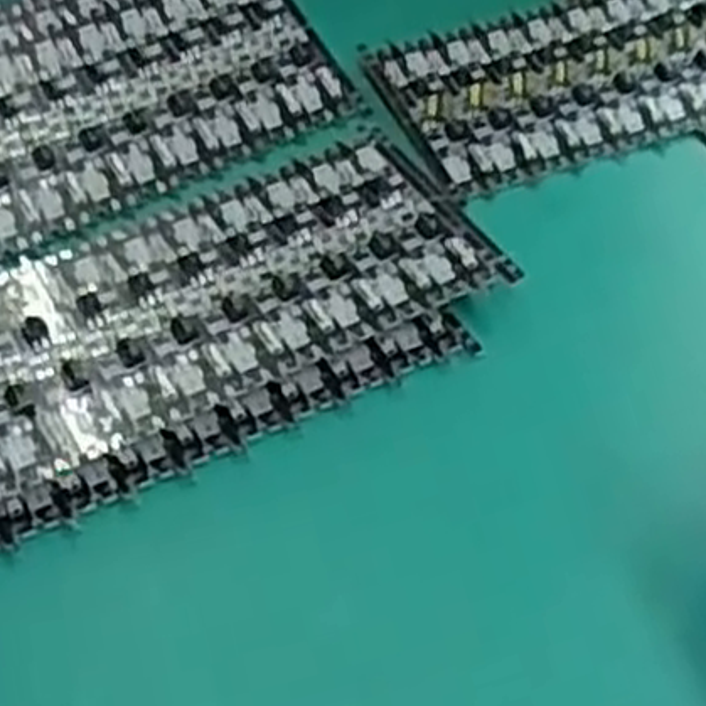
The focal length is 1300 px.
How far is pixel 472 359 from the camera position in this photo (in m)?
0.365

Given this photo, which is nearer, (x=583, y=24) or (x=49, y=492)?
(x=49, y=492)

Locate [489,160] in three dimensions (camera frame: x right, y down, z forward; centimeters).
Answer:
(4.4, -6.2, 42.2)

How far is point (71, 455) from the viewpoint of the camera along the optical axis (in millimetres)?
329

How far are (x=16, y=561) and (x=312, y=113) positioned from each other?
7.51 inches

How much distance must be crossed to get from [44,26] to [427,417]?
198 millimetres

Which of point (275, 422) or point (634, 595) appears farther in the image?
point (275, 422)

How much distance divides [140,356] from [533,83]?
0.586 ft

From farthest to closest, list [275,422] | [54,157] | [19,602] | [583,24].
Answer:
[583,24]
[54,157]
[275,422]
[19,602]

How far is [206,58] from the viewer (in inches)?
17.23

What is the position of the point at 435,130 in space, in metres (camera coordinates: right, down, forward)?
(0.027, -0.073, 0.430)

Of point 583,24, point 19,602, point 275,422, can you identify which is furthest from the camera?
point 583,24

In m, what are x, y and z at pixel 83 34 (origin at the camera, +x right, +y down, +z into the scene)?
(-0.091, -0.107, 0.435)

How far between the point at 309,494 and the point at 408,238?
0.086m

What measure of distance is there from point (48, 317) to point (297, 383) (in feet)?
0.235

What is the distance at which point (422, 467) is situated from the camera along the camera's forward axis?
1.102ft

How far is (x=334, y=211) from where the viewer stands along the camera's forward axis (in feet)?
1.270

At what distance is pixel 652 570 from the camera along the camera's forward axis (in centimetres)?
31.7

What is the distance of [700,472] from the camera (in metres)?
0.337

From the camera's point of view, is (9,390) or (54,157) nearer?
(9,390)

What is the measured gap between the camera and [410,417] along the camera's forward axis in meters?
0.350

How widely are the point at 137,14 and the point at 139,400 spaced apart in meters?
0.166

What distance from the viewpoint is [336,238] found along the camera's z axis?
377mm
